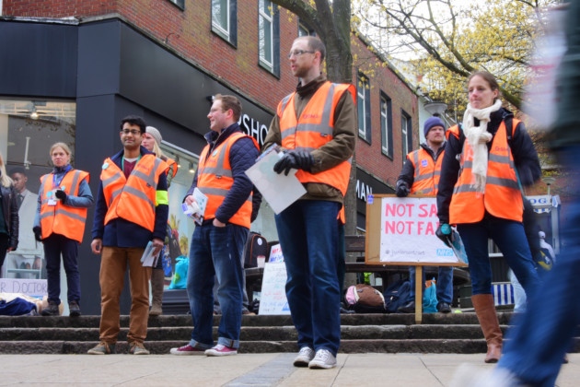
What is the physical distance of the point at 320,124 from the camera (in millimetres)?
5547

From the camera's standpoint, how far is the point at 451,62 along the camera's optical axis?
20516mm

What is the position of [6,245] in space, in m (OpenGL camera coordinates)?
(-3.41, -0.63, -10.09)

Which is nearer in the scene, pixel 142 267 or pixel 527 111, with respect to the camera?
pixel 527 111

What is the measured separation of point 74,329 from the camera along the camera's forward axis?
29.2 feet

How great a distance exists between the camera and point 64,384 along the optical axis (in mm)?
4613

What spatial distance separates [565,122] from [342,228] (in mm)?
3513

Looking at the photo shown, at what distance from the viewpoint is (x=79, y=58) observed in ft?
44.7

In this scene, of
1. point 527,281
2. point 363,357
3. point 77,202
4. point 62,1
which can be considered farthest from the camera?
point 62,1

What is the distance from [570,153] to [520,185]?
339 centimetres

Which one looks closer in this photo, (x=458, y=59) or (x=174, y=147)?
(x=174, y=147)

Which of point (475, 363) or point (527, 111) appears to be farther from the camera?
point (475, 363)

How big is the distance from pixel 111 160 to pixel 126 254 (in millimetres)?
926

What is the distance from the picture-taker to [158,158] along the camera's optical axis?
8.67m

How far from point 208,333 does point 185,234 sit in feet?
27.9

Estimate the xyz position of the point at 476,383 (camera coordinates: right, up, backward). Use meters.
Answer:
(0.61, -0.62, -2.74)

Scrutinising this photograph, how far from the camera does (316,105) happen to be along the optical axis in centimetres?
559

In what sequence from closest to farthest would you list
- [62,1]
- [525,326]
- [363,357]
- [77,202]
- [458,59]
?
[525,326] < [363,357] < [77,202] < [62,1] < [458,59]

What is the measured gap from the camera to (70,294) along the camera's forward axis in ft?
31.2

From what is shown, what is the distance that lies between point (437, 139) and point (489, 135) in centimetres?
378

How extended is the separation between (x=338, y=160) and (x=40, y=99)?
9399 mm

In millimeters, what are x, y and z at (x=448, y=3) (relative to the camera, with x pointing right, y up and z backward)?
(3642, 4360, -19203)

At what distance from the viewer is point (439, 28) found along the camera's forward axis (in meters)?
19.7
